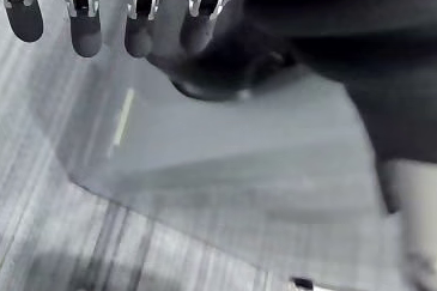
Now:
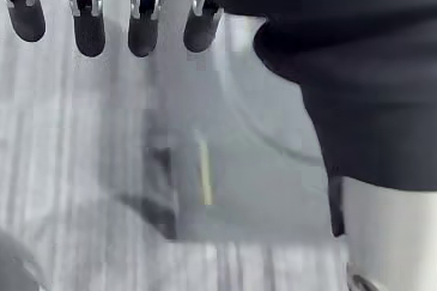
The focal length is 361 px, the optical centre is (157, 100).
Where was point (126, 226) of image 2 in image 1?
[38, 153]
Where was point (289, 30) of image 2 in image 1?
on the gripper
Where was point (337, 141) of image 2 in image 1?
on the gripper
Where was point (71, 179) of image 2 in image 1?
[6, 95]
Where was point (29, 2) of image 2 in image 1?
on the gripper
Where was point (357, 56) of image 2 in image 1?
on the gripper
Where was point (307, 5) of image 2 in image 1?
on the gripper
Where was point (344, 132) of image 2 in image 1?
on the gripper
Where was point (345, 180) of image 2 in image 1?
on the gripper
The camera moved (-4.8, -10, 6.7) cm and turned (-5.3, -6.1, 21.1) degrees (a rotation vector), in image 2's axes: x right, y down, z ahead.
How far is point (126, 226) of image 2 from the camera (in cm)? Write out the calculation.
Match in image 1: (38, 153)
Lens distortion: small
Corrected for the turn = (38, 153) rotated by (5.3, 6.1, -21.1) degrees = (100, 150)
Parallax in y = 150 - 226 = -76 px
Pixels from centre = 150 - 100 = 50 px
Depth = (focal length * move down - pixels from centre * move ahead) / parallax = (361 * (-10) - 50 * 6.7) / (-76) = (-3610 - 335) / (-76) = -3945 / (-76) = 51.9 cm
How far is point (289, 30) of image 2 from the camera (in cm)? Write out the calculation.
Match in image 1: it moves with the camera, so can't triangulate
Estimated depth ≈ 6.9 cm
